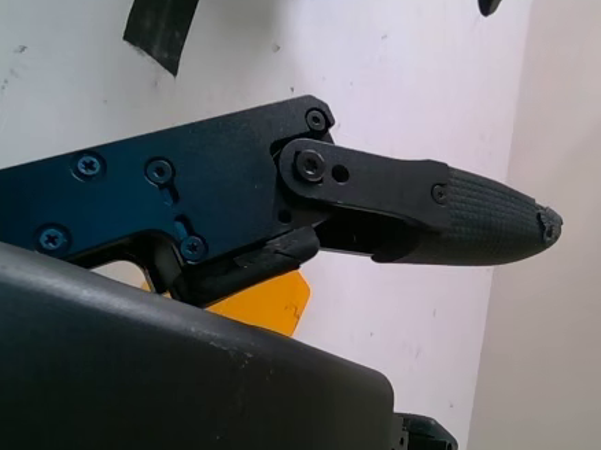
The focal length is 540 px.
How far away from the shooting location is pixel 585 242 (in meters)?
0.70

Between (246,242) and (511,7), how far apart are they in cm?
68.9

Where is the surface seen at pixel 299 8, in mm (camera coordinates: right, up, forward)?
(0, 122, 310)

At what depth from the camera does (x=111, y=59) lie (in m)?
0.21

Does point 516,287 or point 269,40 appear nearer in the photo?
point 269,40

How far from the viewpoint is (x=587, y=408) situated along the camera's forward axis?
0.66 m

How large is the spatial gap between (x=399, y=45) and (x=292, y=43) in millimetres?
141

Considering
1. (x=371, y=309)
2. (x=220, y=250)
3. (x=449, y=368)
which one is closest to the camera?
(x=220, y=250)

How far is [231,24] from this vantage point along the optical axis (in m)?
0.27

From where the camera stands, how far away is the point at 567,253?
2.319 feet

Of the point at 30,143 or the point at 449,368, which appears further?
the point at 449,368

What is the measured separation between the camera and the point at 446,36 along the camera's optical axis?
490mm

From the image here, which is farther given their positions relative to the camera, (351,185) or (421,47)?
(421,47)

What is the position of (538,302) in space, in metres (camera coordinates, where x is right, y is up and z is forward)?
(0.325, -0.106, 0.706)

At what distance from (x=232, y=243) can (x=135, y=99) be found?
15.9cm

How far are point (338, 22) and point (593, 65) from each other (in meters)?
0.57

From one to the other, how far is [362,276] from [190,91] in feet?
0.67

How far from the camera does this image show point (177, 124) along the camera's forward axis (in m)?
0.24

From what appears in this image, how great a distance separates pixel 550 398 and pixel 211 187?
728mm

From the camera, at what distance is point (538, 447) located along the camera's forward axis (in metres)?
0.67

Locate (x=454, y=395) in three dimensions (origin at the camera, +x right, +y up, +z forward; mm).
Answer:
(172, -191, 582)

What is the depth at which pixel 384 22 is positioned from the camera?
0.40 m

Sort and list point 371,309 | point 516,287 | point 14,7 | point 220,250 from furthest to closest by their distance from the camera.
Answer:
point 516,287
point 371,309
point 14,7
point 220,250
